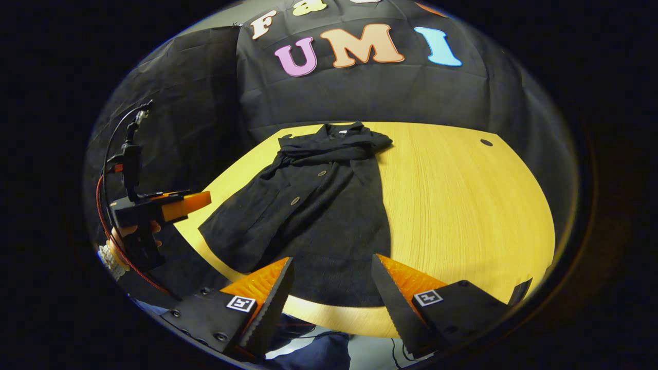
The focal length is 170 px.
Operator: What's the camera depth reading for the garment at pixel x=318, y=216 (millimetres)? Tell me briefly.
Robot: The garment at pixel x=318, y=216 sits about 285 mm away.
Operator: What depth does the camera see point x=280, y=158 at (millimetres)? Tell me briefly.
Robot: The depth is 449 mm.
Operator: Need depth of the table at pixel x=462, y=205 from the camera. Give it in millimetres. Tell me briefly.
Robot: 230 mm.
